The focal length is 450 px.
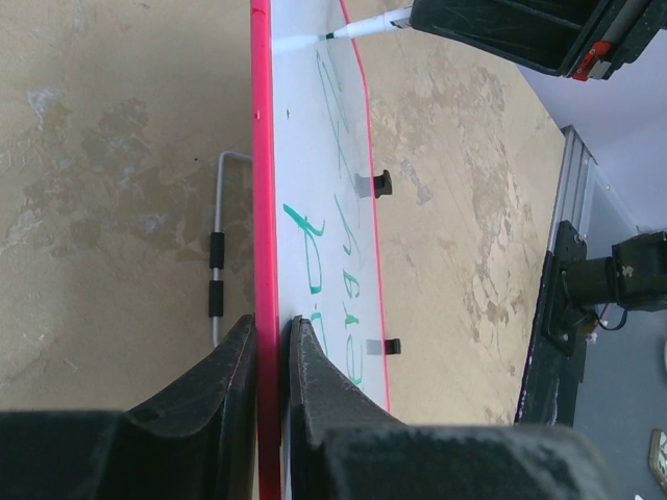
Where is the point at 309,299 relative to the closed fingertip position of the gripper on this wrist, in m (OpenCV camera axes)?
(0.010, -0.007, 0.021)

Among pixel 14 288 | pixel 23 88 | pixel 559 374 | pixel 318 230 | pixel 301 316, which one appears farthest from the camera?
pixel 559 374

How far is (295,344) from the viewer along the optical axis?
0.12m

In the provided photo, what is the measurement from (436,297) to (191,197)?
0.28 metres

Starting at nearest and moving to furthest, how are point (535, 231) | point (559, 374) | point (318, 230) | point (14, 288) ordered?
point (318, 230) < point (14, 288) < point (559, 374) < point (535, 231)

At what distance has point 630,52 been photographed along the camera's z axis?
0.21 m

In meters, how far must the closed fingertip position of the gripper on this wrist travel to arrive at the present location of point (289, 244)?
0.03

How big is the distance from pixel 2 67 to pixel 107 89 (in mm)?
61

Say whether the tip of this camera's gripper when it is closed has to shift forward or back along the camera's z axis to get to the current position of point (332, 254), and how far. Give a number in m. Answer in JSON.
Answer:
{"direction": "forward", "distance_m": 0.071}

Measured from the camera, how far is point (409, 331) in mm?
447

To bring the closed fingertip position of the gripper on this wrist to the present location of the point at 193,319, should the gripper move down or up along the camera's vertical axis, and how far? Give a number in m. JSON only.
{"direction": "down", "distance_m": 0.023}

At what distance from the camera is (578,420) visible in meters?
0.62

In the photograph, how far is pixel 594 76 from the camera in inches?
8.72

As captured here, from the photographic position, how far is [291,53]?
0.18 metres

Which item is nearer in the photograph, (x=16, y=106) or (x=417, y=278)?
(x=16, y=106)

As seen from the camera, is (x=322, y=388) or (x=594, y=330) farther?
(x=594, y=330)

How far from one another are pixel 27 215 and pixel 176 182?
0.10 metres

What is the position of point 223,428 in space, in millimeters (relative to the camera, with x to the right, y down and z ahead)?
(-17, 28, 69)

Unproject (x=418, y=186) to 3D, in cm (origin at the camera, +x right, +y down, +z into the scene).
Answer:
(9.2, -6.9, 50.0)

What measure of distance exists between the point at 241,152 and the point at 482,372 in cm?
35.9

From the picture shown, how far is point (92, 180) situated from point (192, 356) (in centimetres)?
13.4

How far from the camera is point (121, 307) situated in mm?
275

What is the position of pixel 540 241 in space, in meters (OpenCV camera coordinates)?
(0.294, -0.013, 0.660)

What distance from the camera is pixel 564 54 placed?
222 millimetres

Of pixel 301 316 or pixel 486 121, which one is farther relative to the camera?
pixel 486 121

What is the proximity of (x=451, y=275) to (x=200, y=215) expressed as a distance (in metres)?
0.30

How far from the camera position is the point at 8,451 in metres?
0.03
